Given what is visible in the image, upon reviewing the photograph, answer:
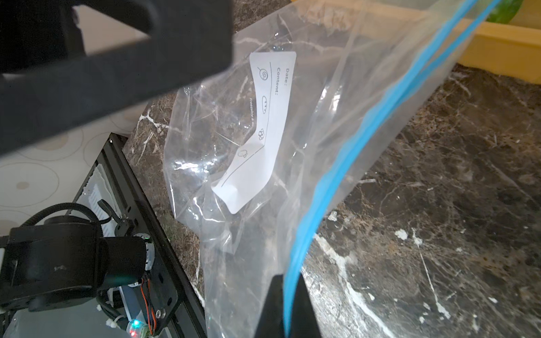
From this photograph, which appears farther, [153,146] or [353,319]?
[153,146]

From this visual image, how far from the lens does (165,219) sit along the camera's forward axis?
1.261 ft

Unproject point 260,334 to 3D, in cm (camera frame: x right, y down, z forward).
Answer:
(-0.3, 4.2, 6.6)

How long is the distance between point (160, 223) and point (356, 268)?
0.313 metres

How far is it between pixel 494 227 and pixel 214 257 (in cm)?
28.9

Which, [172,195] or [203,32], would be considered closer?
[203,32]

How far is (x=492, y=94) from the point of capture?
0.176m

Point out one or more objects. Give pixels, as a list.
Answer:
- zipper bag [315,128]

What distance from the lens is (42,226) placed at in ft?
0.913

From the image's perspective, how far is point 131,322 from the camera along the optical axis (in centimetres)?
33.9

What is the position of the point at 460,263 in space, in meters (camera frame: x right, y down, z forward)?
(0.148, 0.068, 0.171)

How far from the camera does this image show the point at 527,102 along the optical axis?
16.3 centimetres

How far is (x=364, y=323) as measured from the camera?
201 millimetres

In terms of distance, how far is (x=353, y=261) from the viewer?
0.705 feet

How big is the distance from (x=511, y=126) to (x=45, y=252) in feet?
1.503

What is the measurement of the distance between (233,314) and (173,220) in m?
0.165

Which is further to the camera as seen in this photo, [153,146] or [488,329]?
[153,146]

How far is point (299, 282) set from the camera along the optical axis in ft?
0.287
